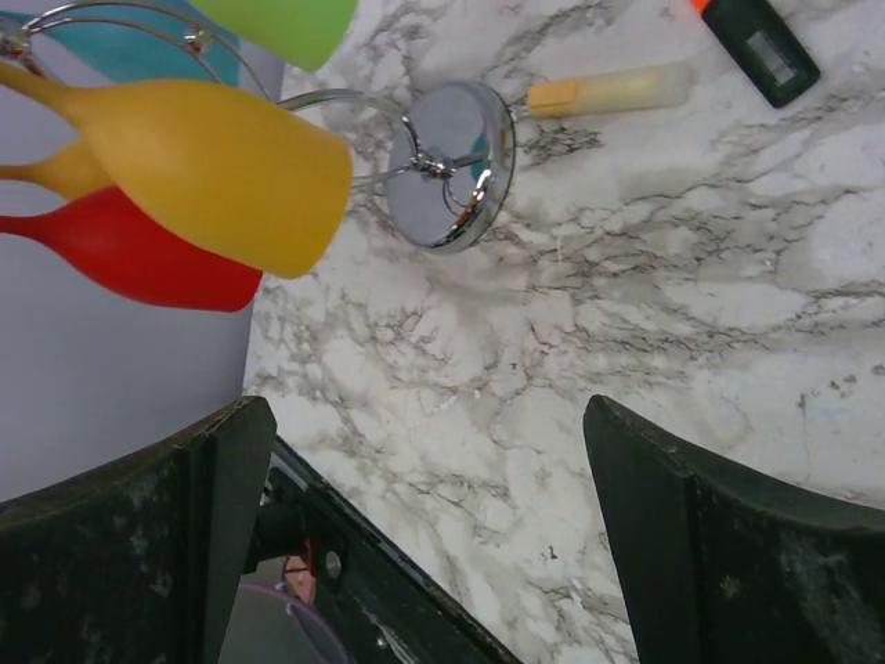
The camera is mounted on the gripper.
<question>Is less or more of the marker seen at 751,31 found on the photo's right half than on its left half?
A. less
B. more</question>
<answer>B</answer>
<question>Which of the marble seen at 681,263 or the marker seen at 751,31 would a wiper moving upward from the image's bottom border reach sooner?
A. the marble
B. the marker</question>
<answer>A</answer>
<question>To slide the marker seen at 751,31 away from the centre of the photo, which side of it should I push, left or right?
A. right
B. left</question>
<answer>B</answer>
